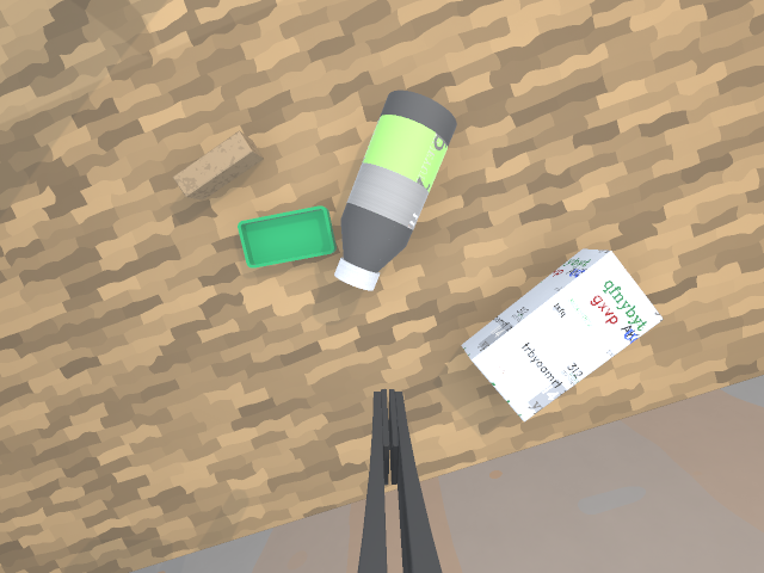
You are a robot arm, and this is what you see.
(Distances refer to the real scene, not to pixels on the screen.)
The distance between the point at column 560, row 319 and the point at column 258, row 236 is 0.229 m.
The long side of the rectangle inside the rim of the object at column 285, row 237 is 0.064 m.
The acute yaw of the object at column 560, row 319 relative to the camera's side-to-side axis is 41°.
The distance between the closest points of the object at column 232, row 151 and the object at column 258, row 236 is 0.031 m.
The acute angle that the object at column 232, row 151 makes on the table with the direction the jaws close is 32°.
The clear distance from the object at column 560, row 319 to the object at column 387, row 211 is 0.085 m.
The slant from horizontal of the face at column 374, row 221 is 3°.
